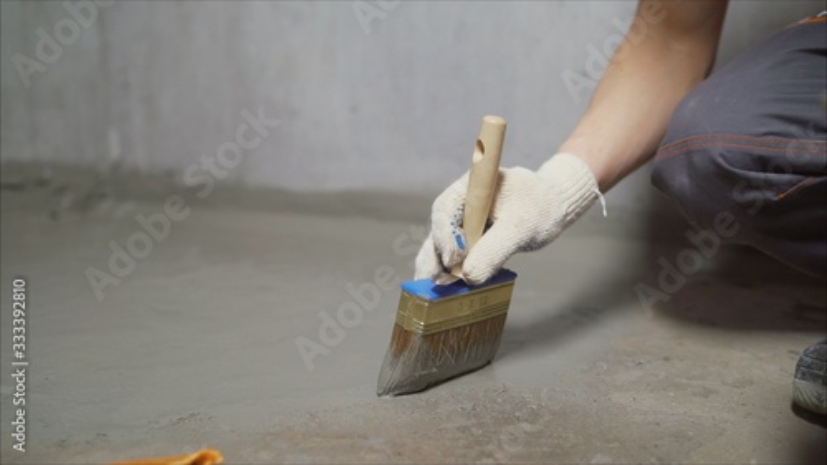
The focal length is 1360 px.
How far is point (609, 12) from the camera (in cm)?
158.1
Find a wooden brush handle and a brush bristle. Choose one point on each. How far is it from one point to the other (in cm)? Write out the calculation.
Wooden brush handle: pixel (482, 181), depth ~ 116.6 cm
Brush bristle: pixel (437, 354), depth ~ 119.9 cm
Gap in the image plane ~ 15.7 cm
Depth gap = 119.9 - 116.6 = 3.3 cm
Straight-line distance = sqrt(gap in the image plane**2 + depth gap**2) = sqrt(15.7**2 + 3.3**2) = 16.0 cm
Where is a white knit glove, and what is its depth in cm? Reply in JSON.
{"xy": [510, 217], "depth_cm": 120.8}
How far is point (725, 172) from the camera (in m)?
1.23
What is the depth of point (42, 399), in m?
1.19
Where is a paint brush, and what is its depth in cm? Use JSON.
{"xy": [454, 305], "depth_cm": 118.4}
